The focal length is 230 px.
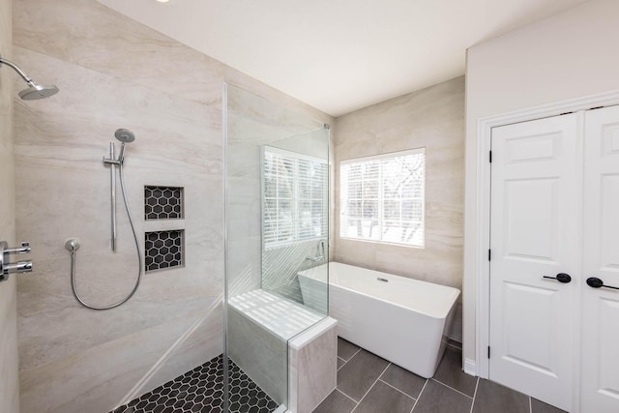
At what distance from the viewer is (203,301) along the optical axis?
2.07m

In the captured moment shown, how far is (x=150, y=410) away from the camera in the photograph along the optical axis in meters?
1.62

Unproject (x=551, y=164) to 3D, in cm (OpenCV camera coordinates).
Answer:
(172, -30, 165)

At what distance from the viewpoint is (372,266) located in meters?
3.13

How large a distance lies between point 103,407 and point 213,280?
102cm

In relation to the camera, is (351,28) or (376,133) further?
(376,133)

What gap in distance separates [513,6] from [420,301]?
2582 mm

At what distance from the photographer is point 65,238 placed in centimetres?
146

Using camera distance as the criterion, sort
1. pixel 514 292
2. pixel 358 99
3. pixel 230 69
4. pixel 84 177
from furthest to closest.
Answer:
pixel 358 99 → pixel 230 69 → pixel 514 292 → pixel 84 177

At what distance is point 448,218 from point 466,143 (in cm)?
88

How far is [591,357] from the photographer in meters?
1.53

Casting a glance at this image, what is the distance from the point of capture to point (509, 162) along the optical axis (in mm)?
1807

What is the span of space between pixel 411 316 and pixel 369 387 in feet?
2.09

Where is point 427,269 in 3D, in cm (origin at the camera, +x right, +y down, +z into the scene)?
(135, 72, 267)

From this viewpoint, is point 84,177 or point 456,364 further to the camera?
point 456,364

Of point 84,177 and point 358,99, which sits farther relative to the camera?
point 358,99

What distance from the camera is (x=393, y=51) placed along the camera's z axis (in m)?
2.06

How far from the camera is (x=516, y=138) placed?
1.78m

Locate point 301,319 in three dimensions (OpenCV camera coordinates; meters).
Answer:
(-0.06, 0.86, 1.76)

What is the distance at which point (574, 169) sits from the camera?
5.15ft

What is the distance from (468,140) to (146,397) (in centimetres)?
325

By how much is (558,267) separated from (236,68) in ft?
10.3

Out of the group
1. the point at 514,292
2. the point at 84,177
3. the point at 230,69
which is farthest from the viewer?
the point at 230,69
